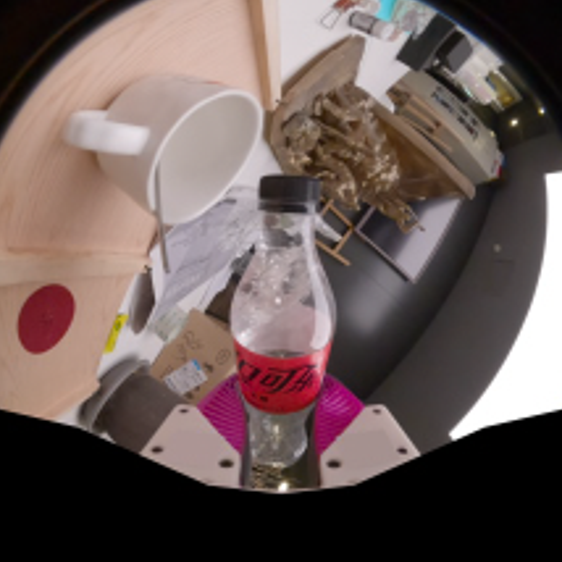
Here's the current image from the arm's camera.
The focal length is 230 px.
Please report how much more distance separates the camera from the spot at x=368, y=287 than from the spot at x=290, y=156.
6.4 feet
What depth does the camera see the spot at x=361, y=384 at?
8.3 feet
What's the camera depth reading for the spot at x=400, y=287?
7.6 feet
How far is the spot at x=455, y=389 from where the picture was taken?
4.8 feet
